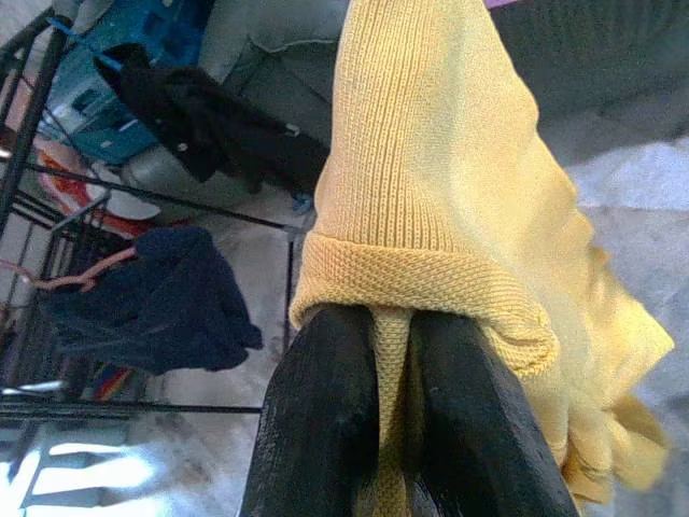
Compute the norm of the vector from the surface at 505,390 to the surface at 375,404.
2 cm

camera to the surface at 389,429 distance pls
7 cm

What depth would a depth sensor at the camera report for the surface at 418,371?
7 cm

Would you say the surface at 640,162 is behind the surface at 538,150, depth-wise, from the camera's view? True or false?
True

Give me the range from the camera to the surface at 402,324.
7 cm

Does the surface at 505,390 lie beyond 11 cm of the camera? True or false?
False

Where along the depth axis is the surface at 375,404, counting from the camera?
6 cm

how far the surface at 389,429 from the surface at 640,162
101 cm

